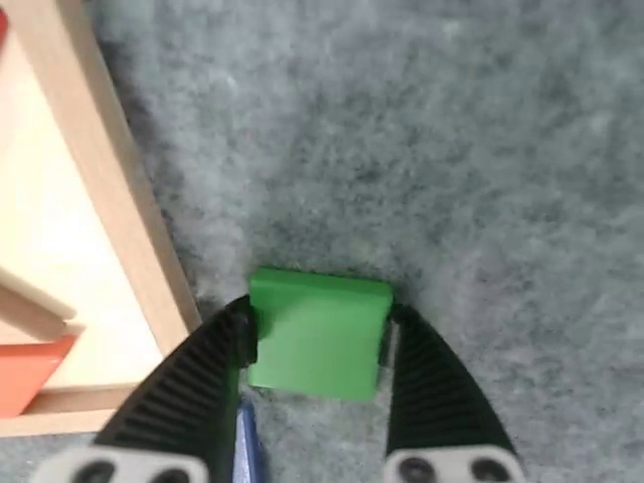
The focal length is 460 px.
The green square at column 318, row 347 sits 122 mm from the camera.
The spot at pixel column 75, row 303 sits 125 mm from the camera.
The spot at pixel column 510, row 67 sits 88 mm from the camera.
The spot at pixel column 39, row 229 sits 112 mm from the camera.
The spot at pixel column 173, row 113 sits 97 mm from the camera.
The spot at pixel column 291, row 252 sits 115 mm from the camera.
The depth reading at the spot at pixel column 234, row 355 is 105 mm.
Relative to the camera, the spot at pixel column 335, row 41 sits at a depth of 87 mm.
